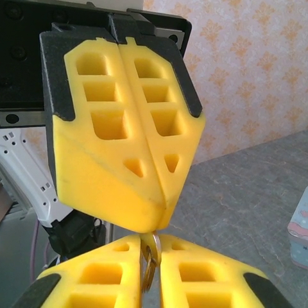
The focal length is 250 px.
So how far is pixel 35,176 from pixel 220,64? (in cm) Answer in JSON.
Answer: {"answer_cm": 55.5}
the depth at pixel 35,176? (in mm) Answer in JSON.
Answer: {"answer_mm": 435}
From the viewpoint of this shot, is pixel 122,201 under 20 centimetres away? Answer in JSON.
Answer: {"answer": true}
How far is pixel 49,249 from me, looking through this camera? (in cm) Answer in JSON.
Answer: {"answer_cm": 62.4}
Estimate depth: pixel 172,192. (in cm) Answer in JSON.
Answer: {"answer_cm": 6.9}
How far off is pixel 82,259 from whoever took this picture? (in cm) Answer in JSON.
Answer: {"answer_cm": 7.2}
